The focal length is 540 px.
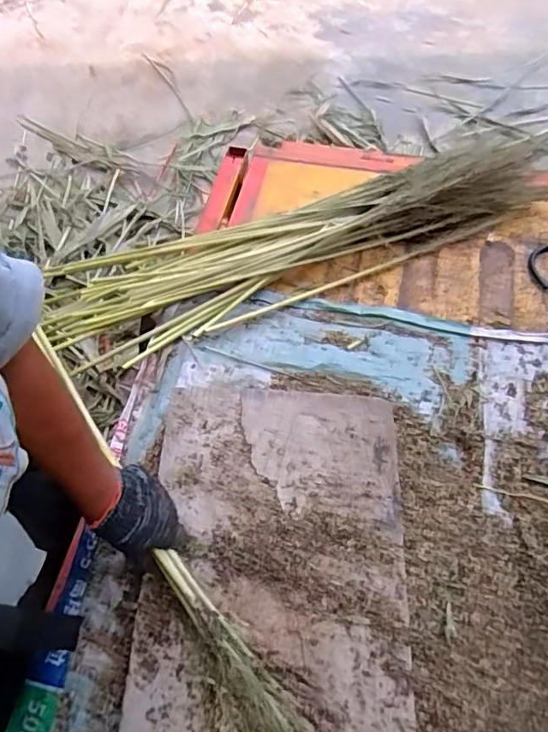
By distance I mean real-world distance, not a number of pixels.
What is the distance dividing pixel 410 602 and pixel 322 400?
264 millimetres

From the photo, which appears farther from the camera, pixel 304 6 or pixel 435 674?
pixel 304 6

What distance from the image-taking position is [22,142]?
2.01 meters

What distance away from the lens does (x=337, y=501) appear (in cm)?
67.1

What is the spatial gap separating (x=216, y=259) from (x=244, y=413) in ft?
1.03

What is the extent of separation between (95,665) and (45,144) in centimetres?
191.5

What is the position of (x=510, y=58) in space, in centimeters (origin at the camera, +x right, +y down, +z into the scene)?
(95.5, -124.0, 219.6)

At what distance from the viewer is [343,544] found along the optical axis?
64.5cm

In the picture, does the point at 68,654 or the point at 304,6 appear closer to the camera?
the point at 68,654

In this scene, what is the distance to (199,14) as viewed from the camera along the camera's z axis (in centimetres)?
243.9

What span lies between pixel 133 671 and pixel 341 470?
325mm

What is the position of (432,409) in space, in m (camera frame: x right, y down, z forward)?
(0.225, 0.062, 0.775)

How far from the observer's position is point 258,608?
61.6 cm

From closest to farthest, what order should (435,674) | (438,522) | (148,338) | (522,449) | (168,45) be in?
(435,674) → (438,522) → (522,449) → (148,338) → (168,45)

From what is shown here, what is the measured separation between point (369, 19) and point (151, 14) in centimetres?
97.5

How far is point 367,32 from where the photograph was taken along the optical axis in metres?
2.30

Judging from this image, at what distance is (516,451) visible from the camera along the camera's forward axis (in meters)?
0.75

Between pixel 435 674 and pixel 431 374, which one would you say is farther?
pixel 431 374

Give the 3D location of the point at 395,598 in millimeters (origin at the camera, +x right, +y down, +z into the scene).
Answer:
(136, 262, 617)

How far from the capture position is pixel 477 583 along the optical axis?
2.133 feet

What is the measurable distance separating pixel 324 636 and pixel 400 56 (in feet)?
7.28

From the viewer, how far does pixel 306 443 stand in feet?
2.33

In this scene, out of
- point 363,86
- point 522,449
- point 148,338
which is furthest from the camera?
point 363,86
